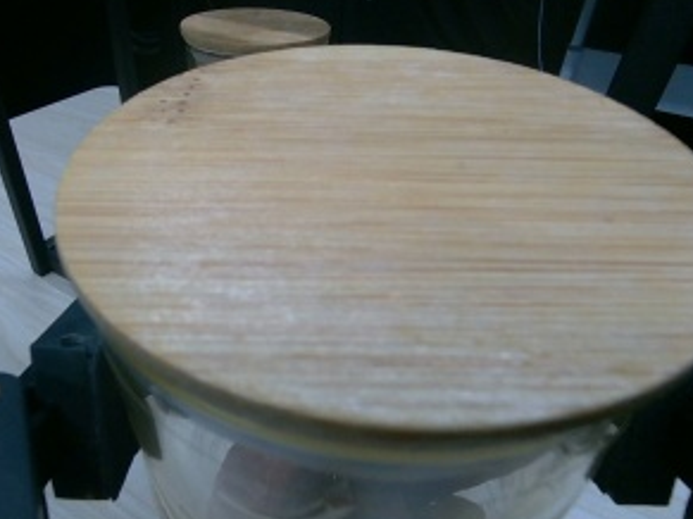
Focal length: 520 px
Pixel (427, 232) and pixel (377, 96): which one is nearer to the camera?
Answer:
pixel (427, 232)
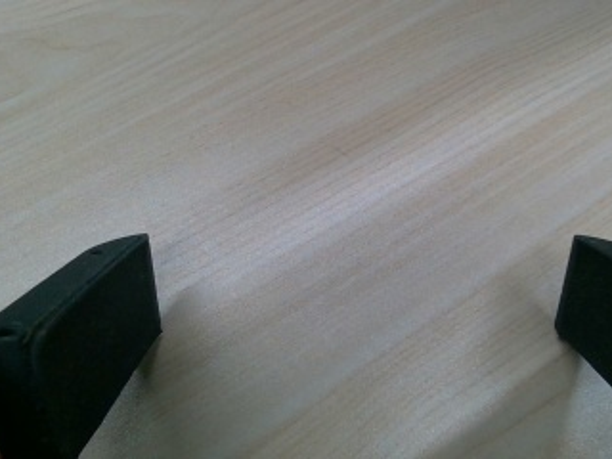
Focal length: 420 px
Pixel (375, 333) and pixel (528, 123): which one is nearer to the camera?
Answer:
pixel (375, 333)
